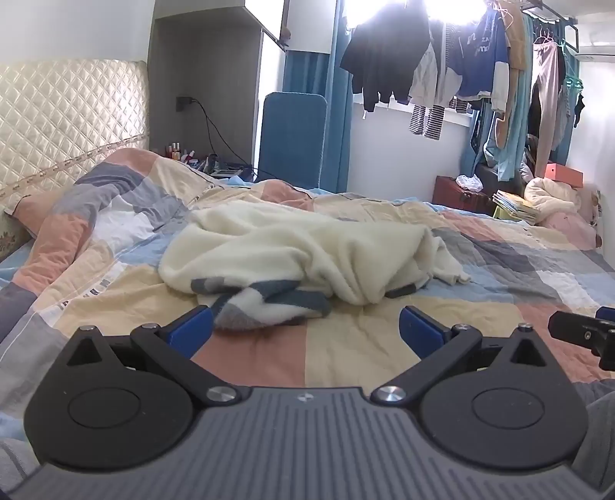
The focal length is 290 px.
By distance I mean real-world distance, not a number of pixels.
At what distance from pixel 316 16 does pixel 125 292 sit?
2.376 metres

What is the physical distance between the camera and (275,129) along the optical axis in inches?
61.60

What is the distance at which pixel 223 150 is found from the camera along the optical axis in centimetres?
159.4

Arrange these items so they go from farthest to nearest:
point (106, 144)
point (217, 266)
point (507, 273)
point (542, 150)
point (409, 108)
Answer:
1. point (409, 108)
2. point (542, 150)
3. point (106, 144)
4. point (507, 273)
5. point (217, 266)

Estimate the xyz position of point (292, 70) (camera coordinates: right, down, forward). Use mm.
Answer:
(-119, -1394, 2064)

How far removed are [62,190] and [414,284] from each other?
0.922 metres

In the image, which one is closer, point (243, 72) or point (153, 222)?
point (153, 222)

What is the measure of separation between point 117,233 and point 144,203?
174 millimetres

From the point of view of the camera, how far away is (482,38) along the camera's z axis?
1.131 meters

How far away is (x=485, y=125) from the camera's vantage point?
1537mm

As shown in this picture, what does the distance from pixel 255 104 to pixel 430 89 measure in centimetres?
112.6

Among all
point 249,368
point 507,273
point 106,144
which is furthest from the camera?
point 106,144

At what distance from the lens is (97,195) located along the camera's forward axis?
0.575m

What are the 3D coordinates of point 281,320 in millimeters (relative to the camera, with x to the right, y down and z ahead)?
(-38, 116, 419)

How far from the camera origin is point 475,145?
1.597 metres

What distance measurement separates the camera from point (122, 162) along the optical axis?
0.800 metres

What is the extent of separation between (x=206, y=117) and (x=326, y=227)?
1.342 m

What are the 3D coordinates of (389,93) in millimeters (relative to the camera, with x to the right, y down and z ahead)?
(486, -873, 1500)

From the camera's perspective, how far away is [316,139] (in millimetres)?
1564

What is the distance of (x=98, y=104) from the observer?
0.769m

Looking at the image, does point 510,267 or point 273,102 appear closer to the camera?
point 510,267

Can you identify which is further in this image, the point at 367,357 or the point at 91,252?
the point at 91,252

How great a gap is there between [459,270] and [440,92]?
1.551 metres
